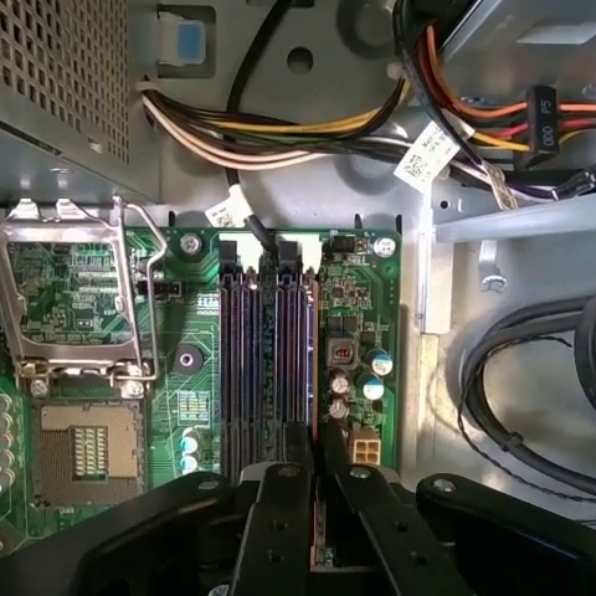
**In the real world, how wide is the CPU socket? Write numbers in words.**
Four centimetres.

**What's the camera depth reading for the CPU socket? Write numbers in words.**
Nineteen centimetres.

